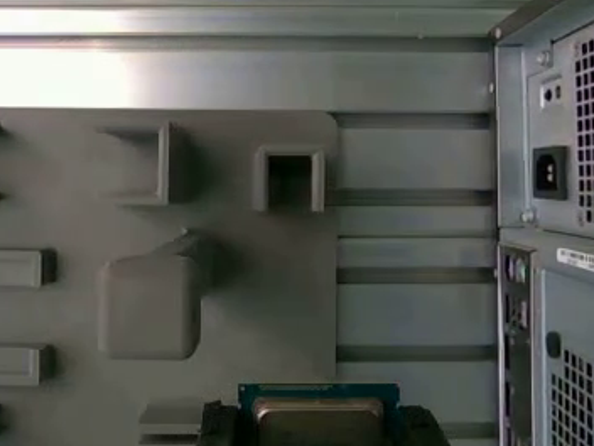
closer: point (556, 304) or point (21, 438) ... point (556, 304)
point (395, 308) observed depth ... 34.8 cm
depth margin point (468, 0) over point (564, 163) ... 5.1 cm
